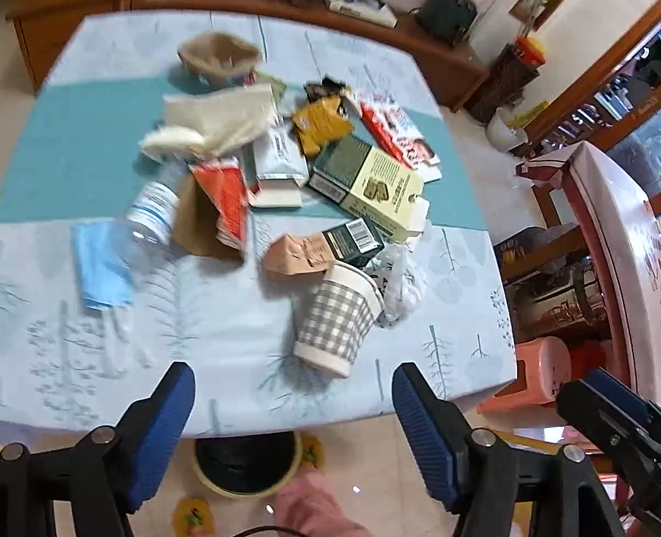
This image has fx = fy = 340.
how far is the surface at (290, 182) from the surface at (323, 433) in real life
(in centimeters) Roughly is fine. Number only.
79
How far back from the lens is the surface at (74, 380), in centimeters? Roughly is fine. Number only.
22
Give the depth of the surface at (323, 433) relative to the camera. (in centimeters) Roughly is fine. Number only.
91
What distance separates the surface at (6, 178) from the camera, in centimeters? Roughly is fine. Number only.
25
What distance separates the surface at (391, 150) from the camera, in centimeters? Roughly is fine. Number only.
44
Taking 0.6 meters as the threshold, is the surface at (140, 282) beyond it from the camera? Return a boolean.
False
